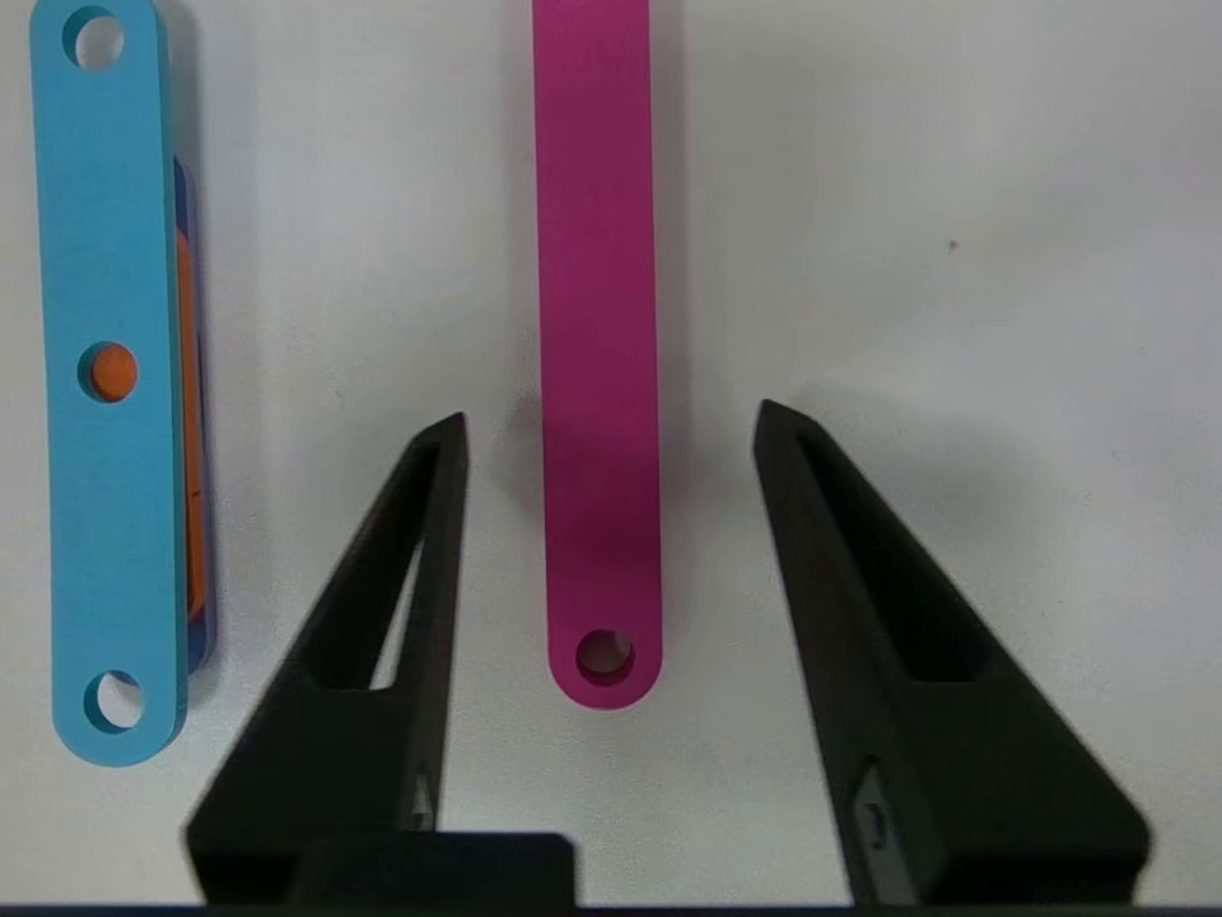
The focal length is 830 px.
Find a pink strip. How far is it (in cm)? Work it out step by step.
Pixel: (589, 97)
Edge pixels: (541, 354), (656, 352)
Size in pixels = sqrt((656 - 541)^2 + (354 - 352)^2) = 115 px
Physical size ≈ 1.7 cm
Distance from the camera = focal length * physical size / size in pixels = 830 * 1.7 / 115 = 12.3 cm
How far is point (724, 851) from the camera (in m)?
0.132
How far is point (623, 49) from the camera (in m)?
0.126
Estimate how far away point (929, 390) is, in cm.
13.0
